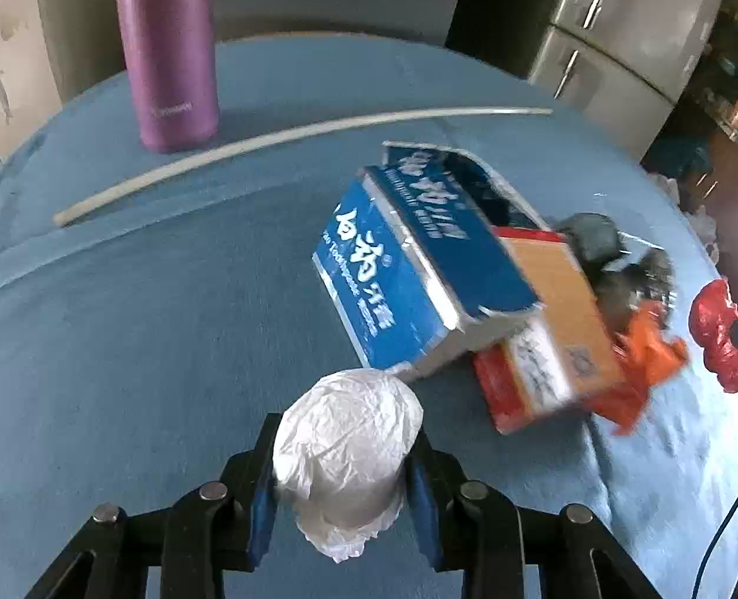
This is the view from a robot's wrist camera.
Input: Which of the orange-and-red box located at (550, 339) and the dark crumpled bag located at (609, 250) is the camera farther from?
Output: dark crumpled bag
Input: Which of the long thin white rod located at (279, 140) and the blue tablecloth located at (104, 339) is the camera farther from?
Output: long thin white rod
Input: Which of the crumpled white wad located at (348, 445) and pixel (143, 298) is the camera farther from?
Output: pixel (143, 298)
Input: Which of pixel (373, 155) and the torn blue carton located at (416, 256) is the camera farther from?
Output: pixel (373, 155)
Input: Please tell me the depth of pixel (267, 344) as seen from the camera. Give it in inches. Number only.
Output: 5.6
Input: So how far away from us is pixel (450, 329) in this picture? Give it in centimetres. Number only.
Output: 10.9
